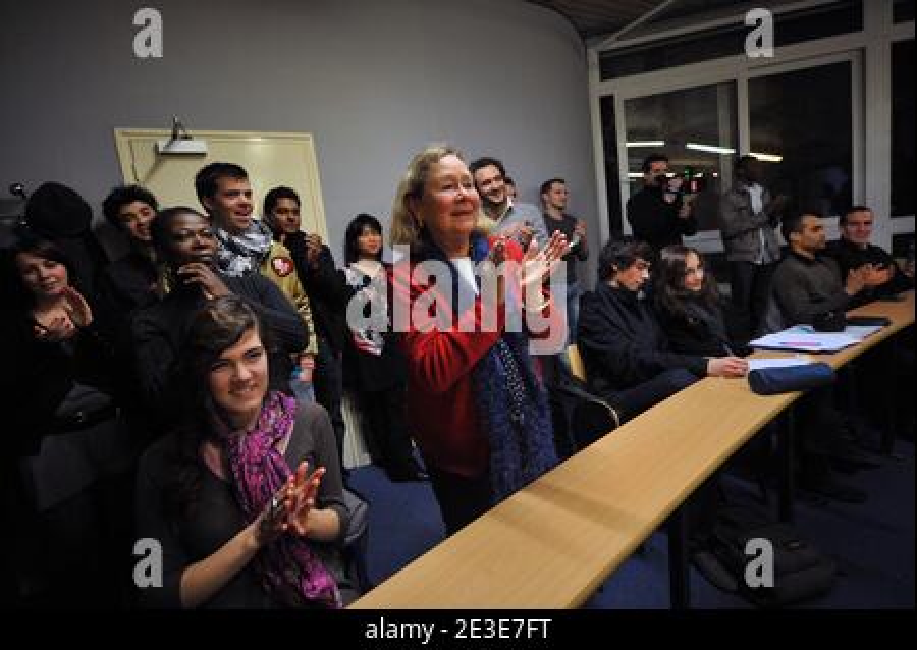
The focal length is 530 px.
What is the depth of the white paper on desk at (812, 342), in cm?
152.0
